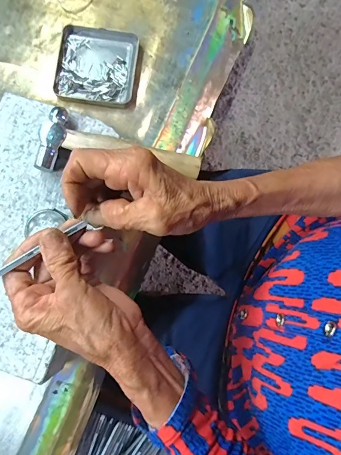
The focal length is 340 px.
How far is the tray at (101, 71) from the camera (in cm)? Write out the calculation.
Opposite edges: (57, 59), (135, 71)
Actual size ≈ 10.0 cm
Size in the image = sqrt((135 - 57)^2 + (71 - 59)^2) = 79 px
Depth = focal length * actual size / size in the image = 340 * 10.0 / 79 = 43.0 cm
